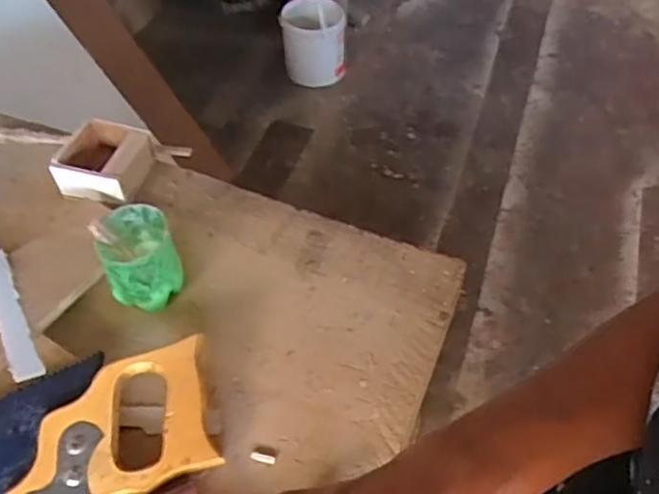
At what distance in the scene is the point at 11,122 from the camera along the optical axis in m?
0.704

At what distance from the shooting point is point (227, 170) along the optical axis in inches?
76.98

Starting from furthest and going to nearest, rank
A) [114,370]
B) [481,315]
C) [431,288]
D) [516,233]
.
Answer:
1. [516,233]
2. [481,315]
3. [431,288]
4. [114,370]

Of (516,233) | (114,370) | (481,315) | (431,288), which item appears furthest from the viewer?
(516,233)

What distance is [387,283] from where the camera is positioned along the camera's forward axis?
569 millimetres

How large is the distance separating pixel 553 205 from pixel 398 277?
1.327 meters

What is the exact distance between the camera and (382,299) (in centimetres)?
55.6

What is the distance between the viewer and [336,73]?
245.8 centimetres

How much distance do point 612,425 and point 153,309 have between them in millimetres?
378

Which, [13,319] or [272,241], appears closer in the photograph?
[13,319]

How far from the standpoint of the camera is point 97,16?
5.353 ft

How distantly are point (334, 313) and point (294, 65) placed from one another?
2.154 m

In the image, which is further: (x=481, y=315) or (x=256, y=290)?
(x=481, y=315)

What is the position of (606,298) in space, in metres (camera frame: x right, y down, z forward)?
(0.670, 0.125, 1.535)

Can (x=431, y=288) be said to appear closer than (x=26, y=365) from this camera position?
No

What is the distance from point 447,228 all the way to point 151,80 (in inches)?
34.53

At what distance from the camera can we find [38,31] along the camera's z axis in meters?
1.223

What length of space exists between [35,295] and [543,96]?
1.990 metres

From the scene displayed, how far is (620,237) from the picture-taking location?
1.663 m

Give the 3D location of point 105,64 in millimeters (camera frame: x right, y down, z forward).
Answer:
(-584, -479, 1722)

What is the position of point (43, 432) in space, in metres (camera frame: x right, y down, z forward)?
(-0.194, 0.127, 0.450)

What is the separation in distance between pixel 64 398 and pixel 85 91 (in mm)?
990

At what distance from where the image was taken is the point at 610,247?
1632mm
